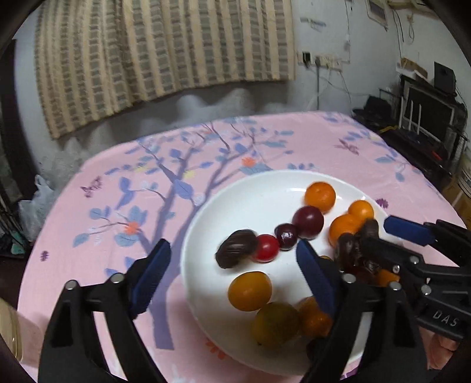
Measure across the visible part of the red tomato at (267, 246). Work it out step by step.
Real size ≈ 2.9 cm
Opposite edges: (265, 262), (269, 234)
Size in pixels = √((269 - 265)² + (262 - 234)²) = 28 px
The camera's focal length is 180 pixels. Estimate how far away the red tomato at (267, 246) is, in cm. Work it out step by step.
Depth = focal length · real size / size in pixels = 180 · 2.9 / 28 = 18.6 cm
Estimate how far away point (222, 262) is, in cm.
15.7
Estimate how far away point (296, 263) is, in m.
0.180
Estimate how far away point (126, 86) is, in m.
0.563
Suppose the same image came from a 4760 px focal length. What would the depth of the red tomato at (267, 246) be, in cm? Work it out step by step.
Depth = focal length · real size / size in pixels = 4760 · 2.9 / 28 = 493.0 cm
